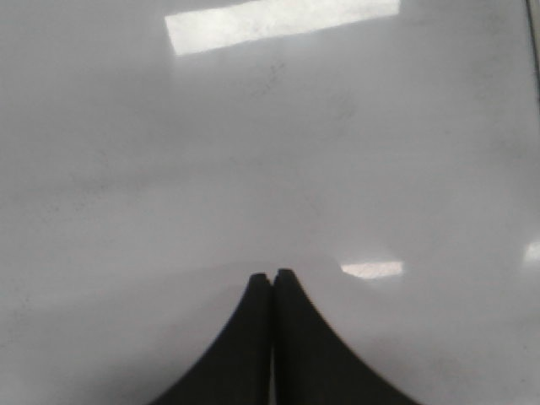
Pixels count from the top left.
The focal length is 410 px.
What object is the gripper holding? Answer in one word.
Nothing
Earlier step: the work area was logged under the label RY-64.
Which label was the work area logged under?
RY-64
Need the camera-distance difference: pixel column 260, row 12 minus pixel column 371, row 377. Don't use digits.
seven centimetres
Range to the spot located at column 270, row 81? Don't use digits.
fourteen centimetres
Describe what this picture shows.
A dark gripper with its tips together points at a smooth, pale grey surface with a few bright reflections on it.
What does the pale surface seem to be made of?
It looks like a smooth, glossy material, but the exact material isn't clear.
